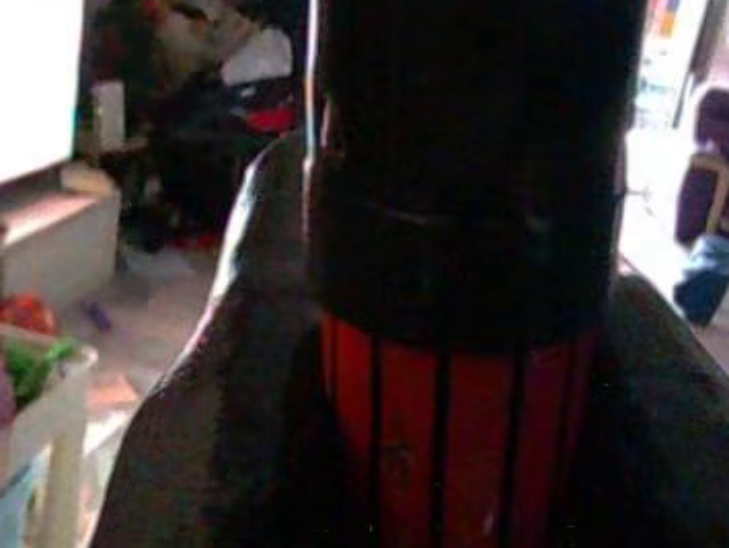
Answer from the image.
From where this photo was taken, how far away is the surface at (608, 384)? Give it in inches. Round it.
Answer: ~3 inches.
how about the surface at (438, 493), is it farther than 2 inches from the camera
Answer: Yes.
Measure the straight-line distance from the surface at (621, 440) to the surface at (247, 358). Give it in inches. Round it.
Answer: ~1 inch.
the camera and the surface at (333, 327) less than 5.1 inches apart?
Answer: Yes.
